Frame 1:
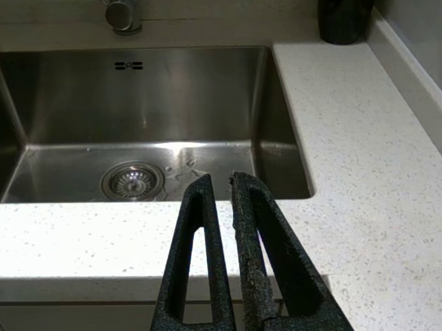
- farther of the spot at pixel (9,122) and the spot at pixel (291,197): spot at pixel (9,122)
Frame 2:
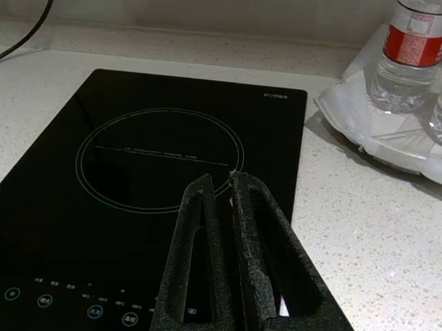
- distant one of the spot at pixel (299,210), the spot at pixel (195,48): spot at pixel (195,48)
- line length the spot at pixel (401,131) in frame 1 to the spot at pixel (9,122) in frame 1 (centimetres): 66.3
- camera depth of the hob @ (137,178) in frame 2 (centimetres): 47.3
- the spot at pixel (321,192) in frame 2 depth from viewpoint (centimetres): 46.5
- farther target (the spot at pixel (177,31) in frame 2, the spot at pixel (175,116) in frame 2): spot at pixel (177,31) in frame 2
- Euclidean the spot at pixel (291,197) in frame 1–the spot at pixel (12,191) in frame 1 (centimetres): 50.8
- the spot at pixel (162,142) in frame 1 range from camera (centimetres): 88.4
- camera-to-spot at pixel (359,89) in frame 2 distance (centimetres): 54.3
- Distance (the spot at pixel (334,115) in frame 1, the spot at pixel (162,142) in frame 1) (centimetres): 39.0
